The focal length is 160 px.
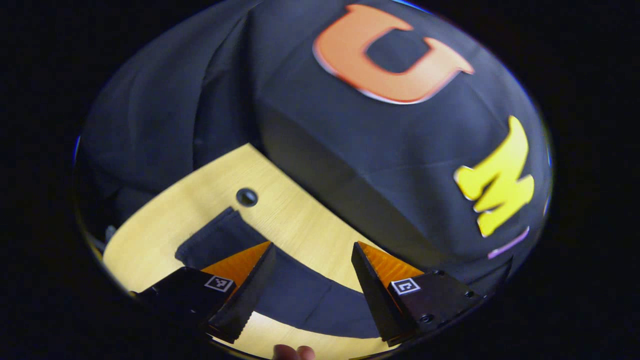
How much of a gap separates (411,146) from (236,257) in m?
0.360

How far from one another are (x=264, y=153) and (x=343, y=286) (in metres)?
0.501

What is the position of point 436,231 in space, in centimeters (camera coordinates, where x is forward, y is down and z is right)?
(36.8, 16.7, 35.5)

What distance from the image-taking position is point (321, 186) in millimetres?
447

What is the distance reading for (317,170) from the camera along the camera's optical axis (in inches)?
16.26

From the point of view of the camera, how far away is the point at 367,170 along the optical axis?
0.355 meters

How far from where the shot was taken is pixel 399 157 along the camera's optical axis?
315 millimetres

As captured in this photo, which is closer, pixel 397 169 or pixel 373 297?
pixel 373 297

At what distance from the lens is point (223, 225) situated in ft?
0.912

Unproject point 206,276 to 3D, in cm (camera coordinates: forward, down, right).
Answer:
(6.3, 6.5, -6.9)

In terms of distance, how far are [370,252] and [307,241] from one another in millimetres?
293

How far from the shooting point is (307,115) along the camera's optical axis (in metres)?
0.325

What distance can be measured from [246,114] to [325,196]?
0.372 metres

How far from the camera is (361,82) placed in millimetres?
253

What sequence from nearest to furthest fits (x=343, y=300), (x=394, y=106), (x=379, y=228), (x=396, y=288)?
(x=396, y=288), (x=394, y=106), (x=343, y=300), (x=379, y=228)

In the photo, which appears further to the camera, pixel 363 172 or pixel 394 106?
pixel 363 172

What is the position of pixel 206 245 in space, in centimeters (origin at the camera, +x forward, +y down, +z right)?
(23.0, 13.7, -21.8)

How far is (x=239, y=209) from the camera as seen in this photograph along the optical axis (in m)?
0.332

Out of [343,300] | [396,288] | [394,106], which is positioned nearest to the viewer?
[396,288]

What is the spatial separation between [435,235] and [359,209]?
0.899 ft

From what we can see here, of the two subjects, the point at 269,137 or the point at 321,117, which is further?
the point at 269,137

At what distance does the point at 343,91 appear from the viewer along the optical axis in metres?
0.275

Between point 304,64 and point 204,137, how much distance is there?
1.526ft
